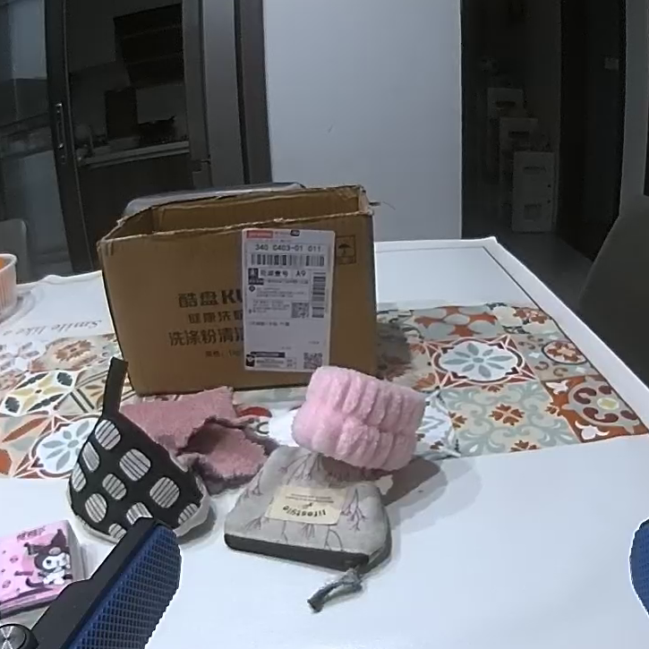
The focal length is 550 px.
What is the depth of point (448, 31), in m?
1.43
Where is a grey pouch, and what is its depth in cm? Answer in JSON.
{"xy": [308, 508], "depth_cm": 31.7}
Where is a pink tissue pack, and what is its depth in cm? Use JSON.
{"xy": [39, 560], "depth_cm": 24.8}
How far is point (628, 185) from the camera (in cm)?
261.3
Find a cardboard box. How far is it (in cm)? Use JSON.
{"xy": [174, 273], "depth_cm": 41.4}
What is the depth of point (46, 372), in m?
0.52
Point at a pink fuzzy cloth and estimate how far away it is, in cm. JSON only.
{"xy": [358, 419], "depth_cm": 31.1}
